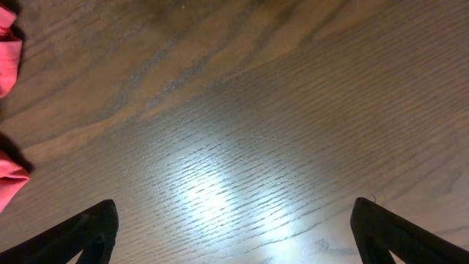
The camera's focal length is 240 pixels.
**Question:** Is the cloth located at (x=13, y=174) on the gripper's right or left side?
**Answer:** Left

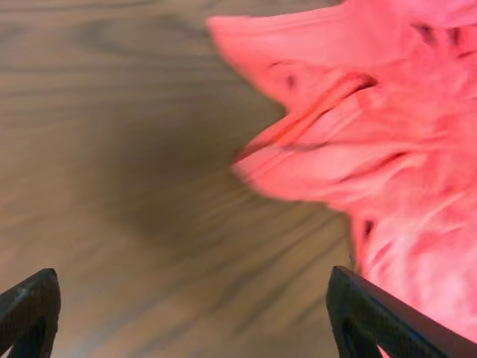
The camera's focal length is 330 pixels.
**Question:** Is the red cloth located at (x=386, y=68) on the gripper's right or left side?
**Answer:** Right

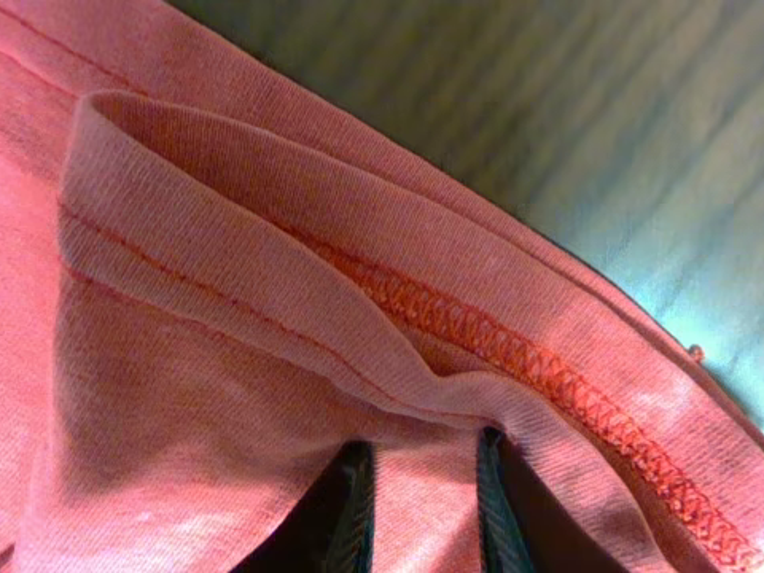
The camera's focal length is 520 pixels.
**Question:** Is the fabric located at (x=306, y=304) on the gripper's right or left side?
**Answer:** Left

